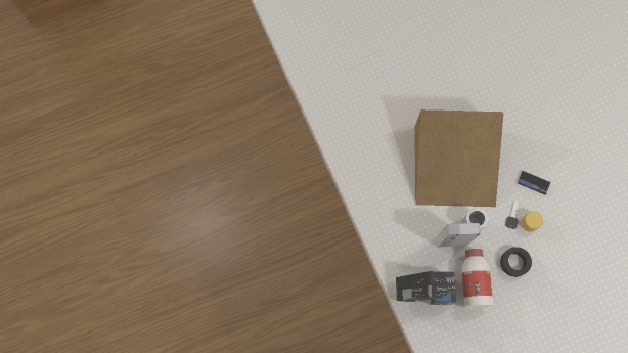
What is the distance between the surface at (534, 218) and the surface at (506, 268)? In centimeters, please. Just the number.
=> 10
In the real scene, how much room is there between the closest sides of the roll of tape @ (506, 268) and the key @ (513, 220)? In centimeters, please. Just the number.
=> 4
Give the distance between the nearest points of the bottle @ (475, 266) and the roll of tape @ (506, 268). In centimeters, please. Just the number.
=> 3
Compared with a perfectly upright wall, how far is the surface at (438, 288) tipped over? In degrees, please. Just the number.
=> 54
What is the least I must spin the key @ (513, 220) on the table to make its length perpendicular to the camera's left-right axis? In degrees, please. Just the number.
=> 19
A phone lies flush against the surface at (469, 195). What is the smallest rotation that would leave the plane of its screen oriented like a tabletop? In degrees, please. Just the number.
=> 29
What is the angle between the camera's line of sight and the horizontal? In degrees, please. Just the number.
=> 73
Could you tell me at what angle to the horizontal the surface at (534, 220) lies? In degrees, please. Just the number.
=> 0
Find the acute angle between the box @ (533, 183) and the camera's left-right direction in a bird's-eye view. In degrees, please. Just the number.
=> 25
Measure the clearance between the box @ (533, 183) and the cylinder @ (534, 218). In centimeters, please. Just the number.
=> 5
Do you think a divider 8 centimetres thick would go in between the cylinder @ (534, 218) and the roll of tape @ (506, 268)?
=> no
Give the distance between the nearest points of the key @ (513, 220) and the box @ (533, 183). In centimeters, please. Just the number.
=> 3
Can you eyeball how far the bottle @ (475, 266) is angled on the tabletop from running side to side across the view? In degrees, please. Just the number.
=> 89
